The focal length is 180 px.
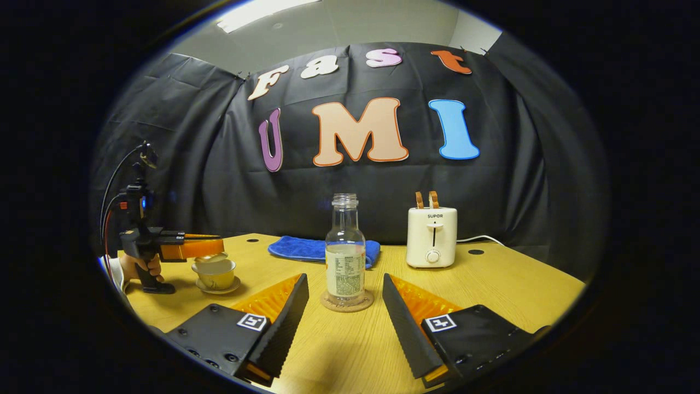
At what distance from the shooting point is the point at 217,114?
0.843m

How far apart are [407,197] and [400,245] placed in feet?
0.679

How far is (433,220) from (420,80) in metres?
0.692

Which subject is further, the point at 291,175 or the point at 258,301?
the point at 291,175

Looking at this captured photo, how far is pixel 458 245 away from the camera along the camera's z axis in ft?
1.776

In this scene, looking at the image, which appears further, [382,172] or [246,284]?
[382,172]

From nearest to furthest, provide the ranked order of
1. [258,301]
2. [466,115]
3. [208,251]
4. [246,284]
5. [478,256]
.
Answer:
[258,301] → [208,251] → [246,284] → [478,256] → [466,115]

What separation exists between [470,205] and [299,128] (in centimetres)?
79.8

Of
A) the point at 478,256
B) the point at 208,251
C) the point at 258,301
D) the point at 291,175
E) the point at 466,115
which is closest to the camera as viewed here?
the point at 258,301

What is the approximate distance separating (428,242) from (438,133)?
18.06 inches

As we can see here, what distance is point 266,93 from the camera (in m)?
0.803

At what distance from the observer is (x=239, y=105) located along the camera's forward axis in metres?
0.862

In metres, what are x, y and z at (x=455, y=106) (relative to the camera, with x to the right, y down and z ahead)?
(0.425, -0.434, 0.514)

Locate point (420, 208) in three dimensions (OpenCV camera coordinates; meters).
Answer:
(0.192, 0.020, 0.449)

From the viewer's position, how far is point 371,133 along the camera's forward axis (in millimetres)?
623

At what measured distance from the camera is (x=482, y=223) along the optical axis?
519 millimetres

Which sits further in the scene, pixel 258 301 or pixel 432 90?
pixel 432 90

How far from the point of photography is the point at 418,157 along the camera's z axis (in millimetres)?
581

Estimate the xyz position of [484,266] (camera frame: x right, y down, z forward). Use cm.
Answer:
(33.8, 18.5, 31.6)

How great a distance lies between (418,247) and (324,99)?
0.775 metres

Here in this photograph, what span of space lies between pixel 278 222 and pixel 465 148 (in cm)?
87.8

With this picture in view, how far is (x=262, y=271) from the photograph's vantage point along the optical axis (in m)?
0.359

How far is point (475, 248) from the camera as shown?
1.553 feet
